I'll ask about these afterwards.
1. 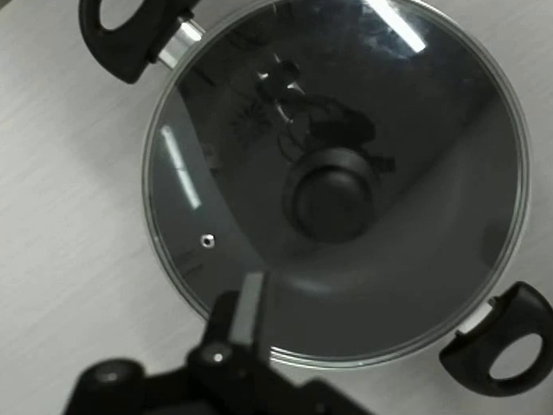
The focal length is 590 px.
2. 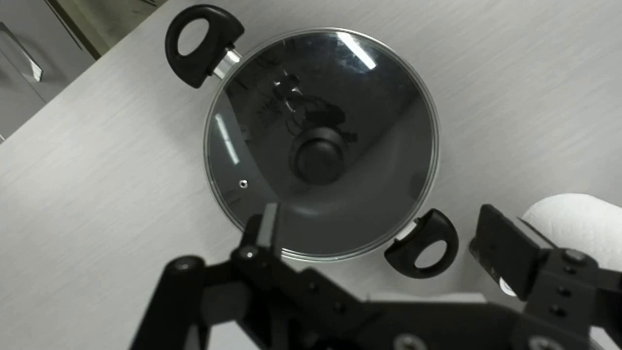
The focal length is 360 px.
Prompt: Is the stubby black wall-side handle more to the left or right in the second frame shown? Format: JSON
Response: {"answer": "right"}

